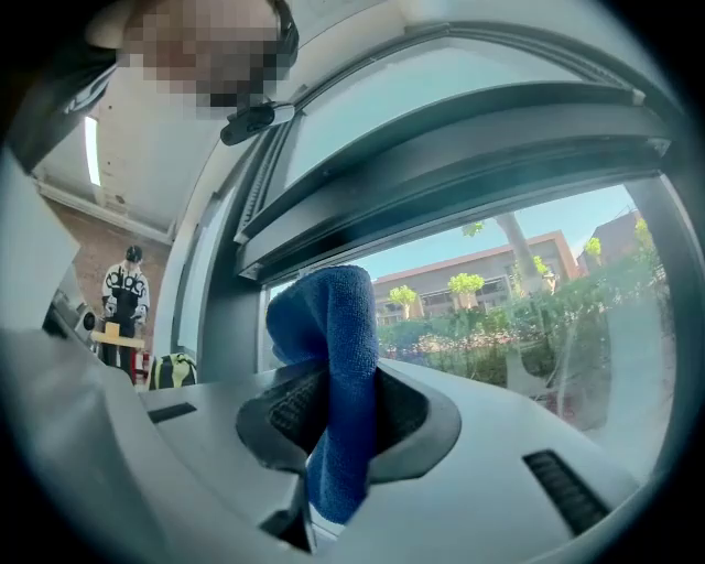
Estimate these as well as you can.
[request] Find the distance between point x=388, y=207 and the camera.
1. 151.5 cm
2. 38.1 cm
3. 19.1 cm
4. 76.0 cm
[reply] 3. 19.1 cm
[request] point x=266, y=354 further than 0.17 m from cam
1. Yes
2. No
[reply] 1. Yes
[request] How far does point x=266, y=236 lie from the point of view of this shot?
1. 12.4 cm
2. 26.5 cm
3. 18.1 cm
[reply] 2. 26.5 cm
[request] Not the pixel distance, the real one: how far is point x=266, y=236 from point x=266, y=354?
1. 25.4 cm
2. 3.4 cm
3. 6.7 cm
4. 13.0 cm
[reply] 1. 25.4 cm
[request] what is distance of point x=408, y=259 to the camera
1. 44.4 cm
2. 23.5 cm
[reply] 2. 23.5 cm
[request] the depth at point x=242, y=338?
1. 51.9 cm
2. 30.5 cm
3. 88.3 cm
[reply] 2. 30.5 cm
